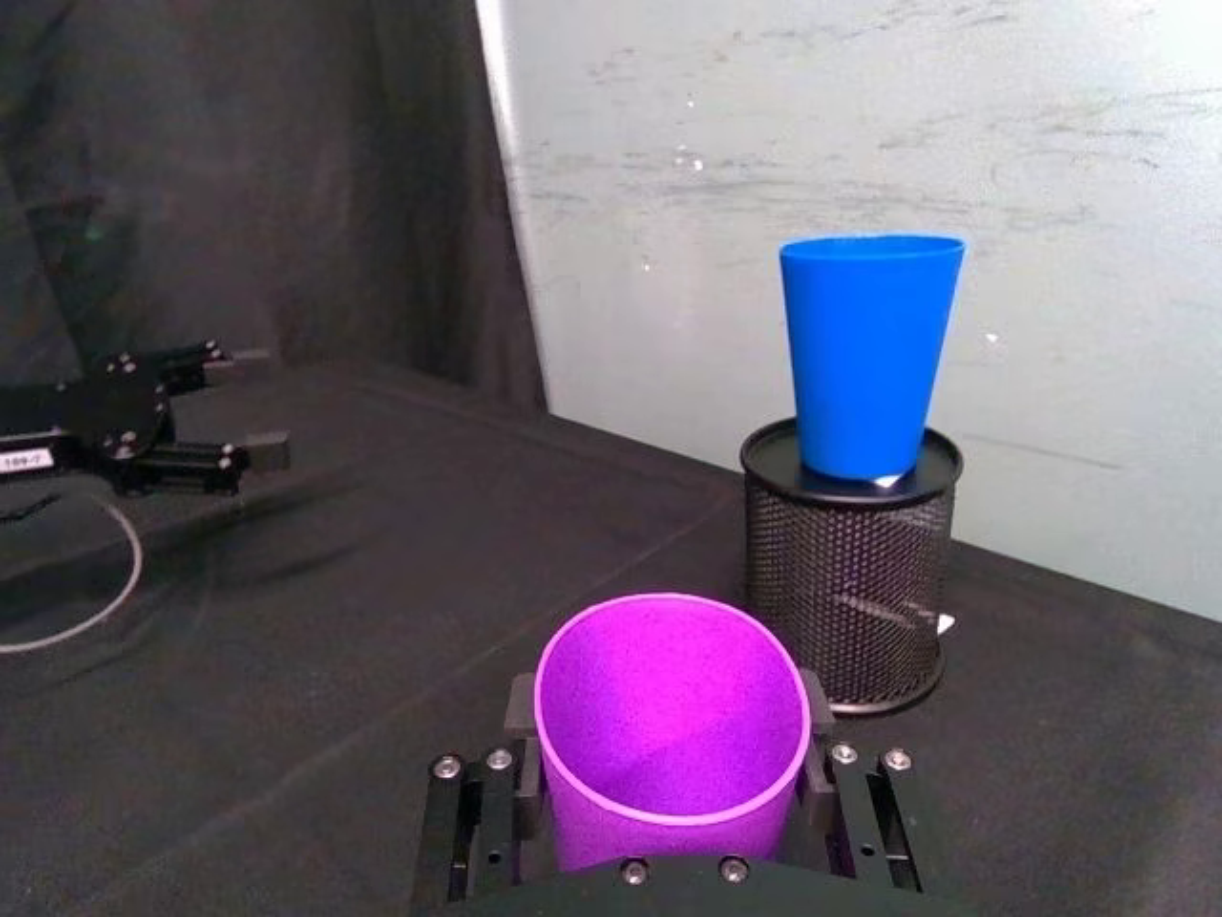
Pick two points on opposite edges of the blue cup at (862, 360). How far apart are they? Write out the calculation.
Actual span ≈ 5.1 cm
Endpoints: (791, 360), (940, 360)
Span in the image = 940 − 791 = 149 px
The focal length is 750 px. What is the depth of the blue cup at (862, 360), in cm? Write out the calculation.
Distance = focal length × actual span ÷ span in the image = 750 × 5.1 ÷ 149 = 25.7 cm
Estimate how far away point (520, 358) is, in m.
1.08
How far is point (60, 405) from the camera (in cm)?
35.4
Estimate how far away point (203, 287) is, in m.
0.79
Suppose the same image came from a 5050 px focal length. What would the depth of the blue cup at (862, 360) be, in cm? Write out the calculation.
Distance = focal length × actual span ÷ span in the image = 5050 × 5.1 ÷ 149 = 172.9 cm
